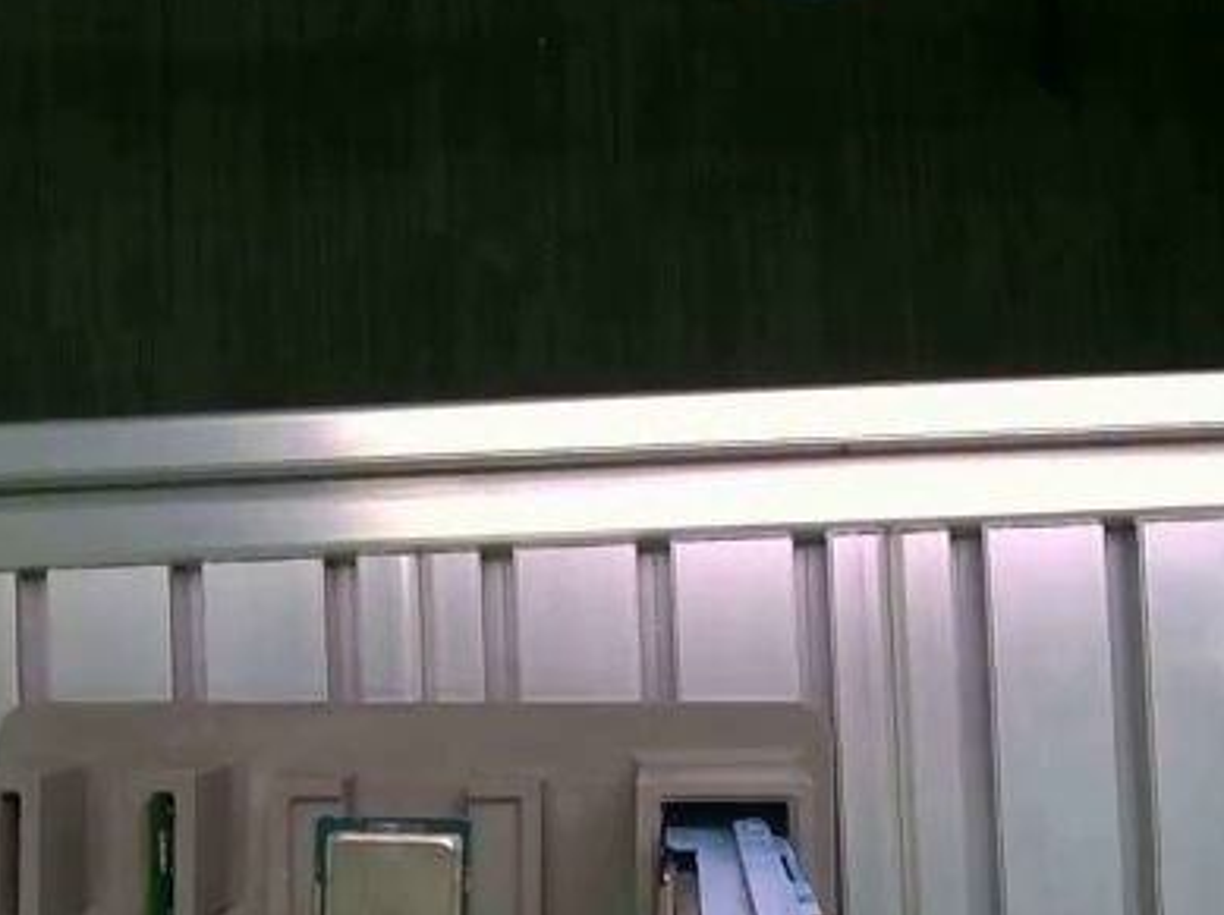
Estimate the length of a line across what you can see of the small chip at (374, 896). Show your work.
Physical size ≈ 3.4 cm
Opposite edges: (319, 896), (464, 896)
Size in the image = 464 - 319 = 145 px
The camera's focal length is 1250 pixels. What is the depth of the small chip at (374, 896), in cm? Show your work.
Distance = focal length × physical size / size in the image = 1250 × 3.4 / 145 = 29.3 cm
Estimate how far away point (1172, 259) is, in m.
1.14
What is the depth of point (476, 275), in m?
1.12
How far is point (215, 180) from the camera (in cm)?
112.4
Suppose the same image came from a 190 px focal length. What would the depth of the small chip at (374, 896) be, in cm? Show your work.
Distance = focal length × physical size / size in the image = 190 × 3.4 / 145 = 4.5 cm
